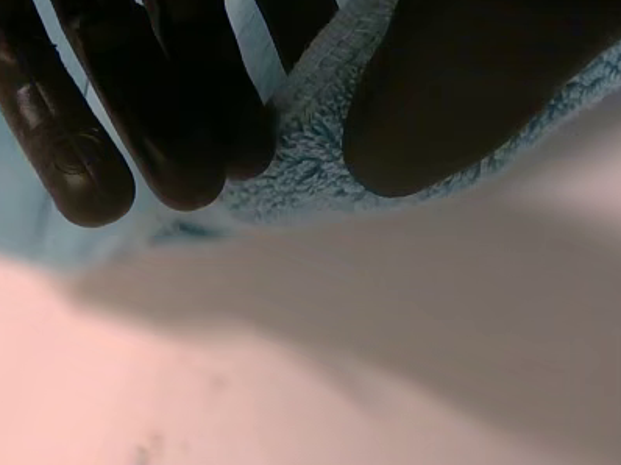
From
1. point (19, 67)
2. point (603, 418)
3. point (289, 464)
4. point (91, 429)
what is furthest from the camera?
point (91, 429)

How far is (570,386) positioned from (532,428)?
0.050ft

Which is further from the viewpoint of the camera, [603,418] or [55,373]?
[55,373]

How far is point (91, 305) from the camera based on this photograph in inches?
12.35

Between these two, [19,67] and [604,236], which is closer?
[19,67]

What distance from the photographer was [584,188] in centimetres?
18.4

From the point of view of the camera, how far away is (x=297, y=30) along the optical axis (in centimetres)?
14.8

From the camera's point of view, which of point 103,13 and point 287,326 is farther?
point 287,326

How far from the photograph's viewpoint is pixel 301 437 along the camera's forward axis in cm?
21.3

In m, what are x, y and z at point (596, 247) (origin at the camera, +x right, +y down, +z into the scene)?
(0.079, 0.004, 0.177)

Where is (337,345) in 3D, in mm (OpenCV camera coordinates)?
(9, 39, 216)

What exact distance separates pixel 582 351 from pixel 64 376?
0.246 m

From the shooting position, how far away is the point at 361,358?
0.209m

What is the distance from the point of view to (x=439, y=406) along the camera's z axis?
0.189 m

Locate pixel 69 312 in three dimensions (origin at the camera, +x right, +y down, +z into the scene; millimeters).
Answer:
(-131, 44, 324)

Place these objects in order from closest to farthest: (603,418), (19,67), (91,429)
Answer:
(19,67)
(603,418)
(91,429)

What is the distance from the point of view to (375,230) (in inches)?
8.74

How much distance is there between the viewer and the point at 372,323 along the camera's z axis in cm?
21.1

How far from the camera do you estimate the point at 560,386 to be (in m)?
0.171

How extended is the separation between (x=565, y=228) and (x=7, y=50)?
0.504 feet

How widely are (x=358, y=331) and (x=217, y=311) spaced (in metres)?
0.070

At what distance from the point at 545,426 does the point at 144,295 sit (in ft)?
0.610
